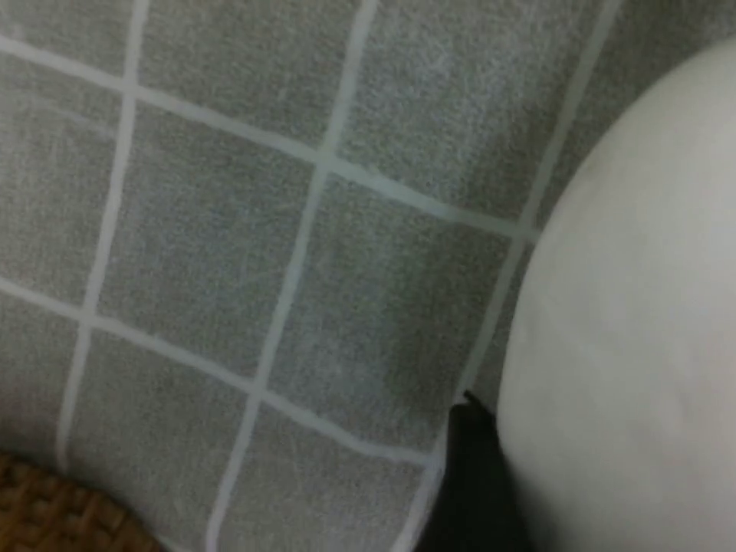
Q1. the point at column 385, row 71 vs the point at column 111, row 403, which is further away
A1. The point at column 111, row 403.

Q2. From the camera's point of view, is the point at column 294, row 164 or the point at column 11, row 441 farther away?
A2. The point at column 11, row 441.

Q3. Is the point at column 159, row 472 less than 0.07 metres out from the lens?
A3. No.

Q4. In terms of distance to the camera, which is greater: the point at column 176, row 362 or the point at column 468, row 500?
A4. The point at column 176, row 362.

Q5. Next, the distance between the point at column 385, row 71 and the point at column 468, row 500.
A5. Approximately 0.073 metres.

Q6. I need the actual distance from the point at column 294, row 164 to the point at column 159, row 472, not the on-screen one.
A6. Approximately 0.075 metres.

